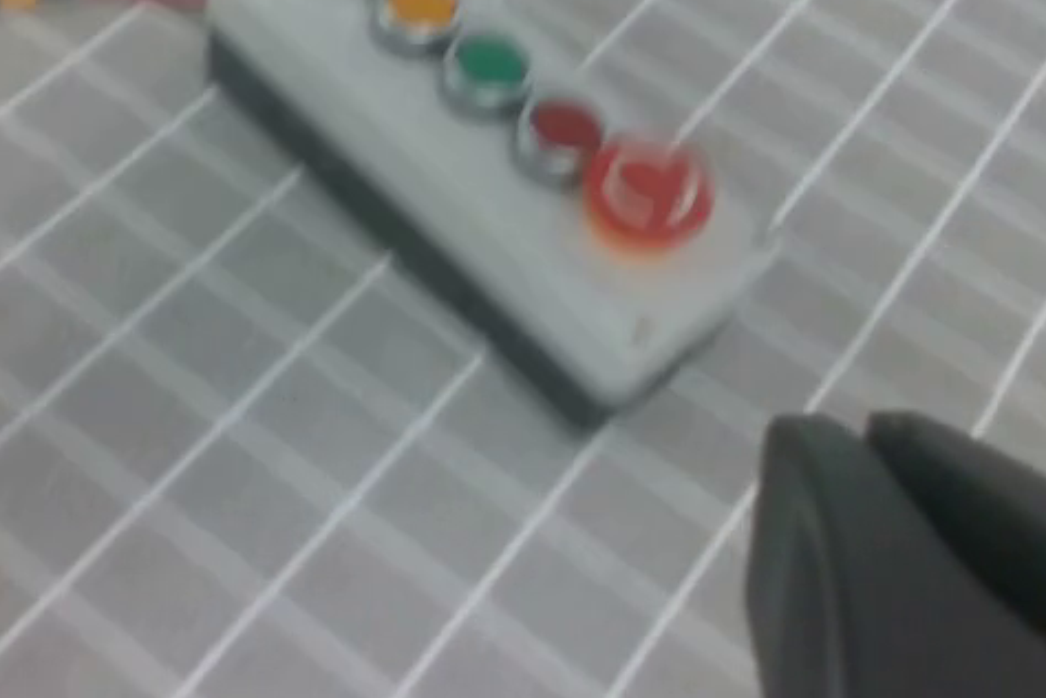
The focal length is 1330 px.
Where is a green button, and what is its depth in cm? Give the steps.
Location: (491, 60)
Edges: (455, 61), (526, 61)
Span in the image = 526 - 455 = 71 px
Real span ≈ 2.3 cm
Distance = focal length * real span / span in the image = 1330 * 2.3 / 71 = 43.1 cm
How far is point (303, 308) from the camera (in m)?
0.458
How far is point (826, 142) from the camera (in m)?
0.527
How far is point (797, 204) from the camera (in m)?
0.508
